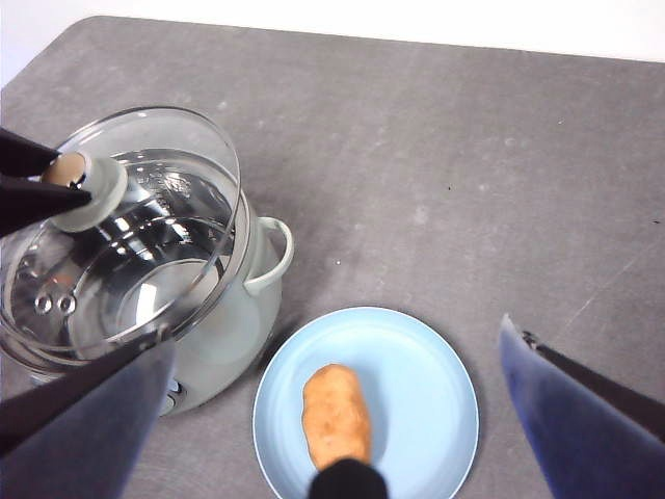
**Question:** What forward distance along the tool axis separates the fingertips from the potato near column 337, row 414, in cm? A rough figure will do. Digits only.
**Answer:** 20

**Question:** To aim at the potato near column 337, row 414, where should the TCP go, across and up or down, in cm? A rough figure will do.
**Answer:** 0 left; 20 down

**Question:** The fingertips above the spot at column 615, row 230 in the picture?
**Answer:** no

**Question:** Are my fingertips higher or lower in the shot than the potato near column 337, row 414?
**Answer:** higher

